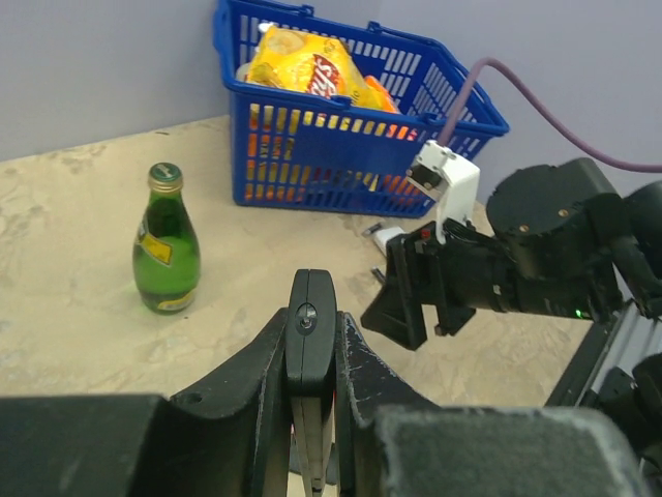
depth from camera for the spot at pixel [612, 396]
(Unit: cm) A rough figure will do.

55 cm

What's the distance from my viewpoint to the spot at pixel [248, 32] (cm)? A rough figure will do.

64 cm

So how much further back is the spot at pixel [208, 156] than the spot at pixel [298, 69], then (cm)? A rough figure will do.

14 cm

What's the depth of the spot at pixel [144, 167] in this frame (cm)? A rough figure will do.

60 cm

